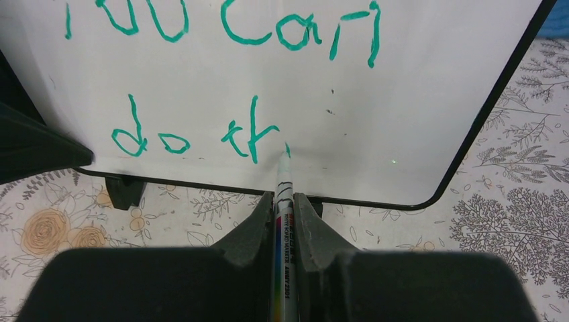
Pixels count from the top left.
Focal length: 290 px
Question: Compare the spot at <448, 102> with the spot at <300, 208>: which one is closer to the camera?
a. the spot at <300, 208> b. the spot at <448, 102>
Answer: a.

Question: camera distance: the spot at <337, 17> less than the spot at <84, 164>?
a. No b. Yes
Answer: b.

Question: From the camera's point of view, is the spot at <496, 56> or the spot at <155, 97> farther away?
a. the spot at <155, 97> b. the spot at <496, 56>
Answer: a.

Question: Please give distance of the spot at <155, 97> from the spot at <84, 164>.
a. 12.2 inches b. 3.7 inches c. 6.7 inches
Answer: b.

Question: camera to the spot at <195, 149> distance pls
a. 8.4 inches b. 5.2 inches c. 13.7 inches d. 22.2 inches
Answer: a.

